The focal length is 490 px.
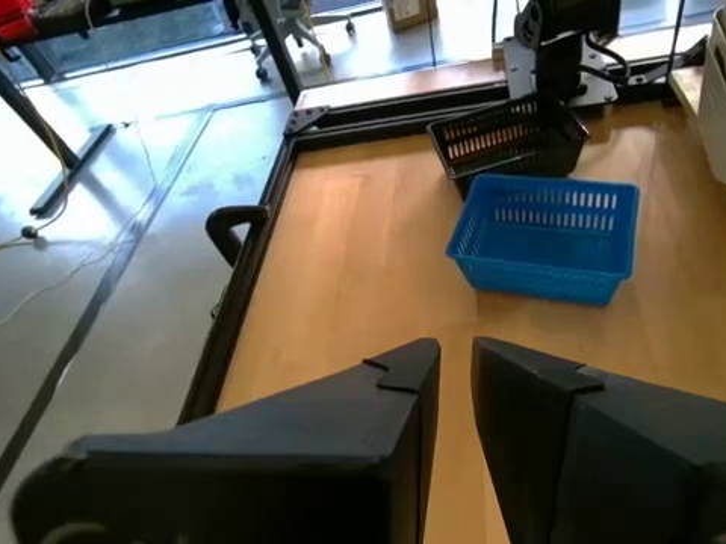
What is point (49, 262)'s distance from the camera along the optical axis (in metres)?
2.650

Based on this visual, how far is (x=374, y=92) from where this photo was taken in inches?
31.88

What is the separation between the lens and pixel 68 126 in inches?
142.95

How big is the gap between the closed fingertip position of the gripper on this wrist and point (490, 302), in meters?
0.377

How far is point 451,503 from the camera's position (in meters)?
0.355

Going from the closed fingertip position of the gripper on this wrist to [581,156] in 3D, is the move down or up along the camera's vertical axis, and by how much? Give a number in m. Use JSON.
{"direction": "up", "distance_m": 0.164}

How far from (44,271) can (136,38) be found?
79.53 inches

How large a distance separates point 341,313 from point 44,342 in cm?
217.8

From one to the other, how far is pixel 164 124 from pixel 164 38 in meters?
0.802

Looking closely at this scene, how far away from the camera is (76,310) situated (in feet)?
7.563

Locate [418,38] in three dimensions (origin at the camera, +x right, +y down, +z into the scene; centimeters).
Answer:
(34.4, -143.5, 299.9)

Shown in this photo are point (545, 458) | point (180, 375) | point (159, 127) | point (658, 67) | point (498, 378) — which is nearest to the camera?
point (545, 458)

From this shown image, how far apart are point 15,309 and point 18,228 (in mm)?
646

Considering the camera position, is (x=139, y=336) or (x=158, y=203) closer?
(x=139, y=336)

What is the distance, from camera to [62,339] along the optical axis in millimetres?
2201

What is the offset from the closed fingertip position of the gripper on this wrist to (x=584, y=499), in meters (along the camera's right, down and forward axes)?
(0.004, 0.005, -0.056)

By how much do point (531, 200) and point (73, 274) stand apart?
256.1 cm

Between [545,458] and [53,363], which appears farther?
[53,363]

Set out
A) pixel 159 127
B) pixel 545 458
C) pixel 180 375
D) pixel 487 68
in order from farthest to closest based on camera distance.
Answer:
pixel 159 127, pixel 180 375, pixel 487 68, pixel 545 458

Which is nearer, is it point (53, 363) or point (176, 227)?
point (53, 363)

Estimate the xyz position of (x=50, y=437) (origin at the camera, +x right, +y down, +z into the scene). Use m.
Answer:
(-1.099, 0.587, 1.830)

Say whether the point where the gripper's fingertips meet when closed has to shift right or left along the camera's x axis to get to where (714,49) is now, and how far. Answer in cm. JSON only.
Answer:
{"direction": "right", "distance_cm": 31.4}

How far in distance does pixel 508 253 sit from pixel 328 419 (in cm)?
47.4

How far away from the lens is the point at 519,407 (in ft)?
0.241

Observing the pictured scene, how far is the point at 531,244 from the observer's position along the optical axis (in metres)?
0.500

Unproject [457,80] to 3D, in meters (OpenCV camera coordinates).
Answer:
(0.149, -0.299, 0.758)

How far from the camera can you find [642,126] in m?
0.593
